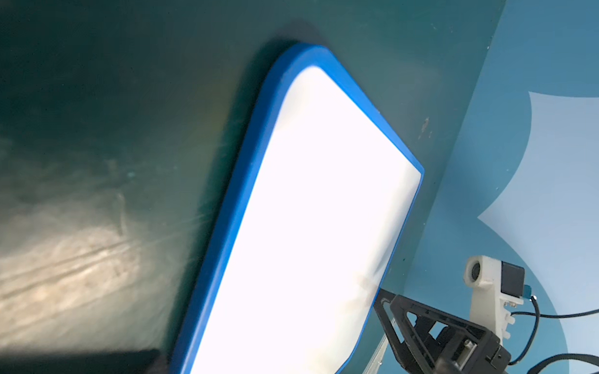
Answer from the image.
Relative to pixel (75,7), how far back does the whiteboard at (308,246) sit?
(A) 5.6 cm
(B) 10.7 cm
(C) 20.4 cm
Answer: (B) 10.7 cm
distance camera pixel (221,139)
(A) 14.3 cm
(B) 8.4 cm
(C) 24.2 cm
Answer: (B) 8.4 cm
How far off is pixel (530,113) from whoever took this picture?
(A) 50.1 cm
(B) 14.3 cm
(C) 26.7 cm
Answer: (A) 50.1 cm
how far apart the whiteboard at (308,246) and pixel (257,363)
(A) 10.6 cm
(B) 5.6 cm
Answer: (B) 5.6 cm
